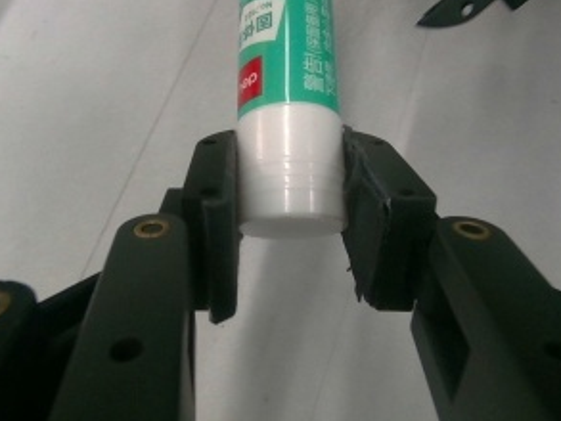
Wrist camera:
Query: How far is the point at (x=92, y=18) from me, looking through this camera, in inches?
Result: 7.0 in
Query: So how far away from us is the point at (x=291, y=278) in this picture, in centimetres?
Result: 14.9 cm
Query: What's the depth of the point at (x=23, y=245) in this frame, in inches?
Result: 5.8 in
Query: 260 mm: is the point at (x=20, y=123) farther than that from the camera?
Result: no
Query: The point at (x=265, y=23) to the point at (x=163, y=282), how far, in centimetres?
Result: 6.1 cm
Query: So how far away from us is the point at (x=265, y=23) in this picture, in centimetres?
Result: 9.1 cm
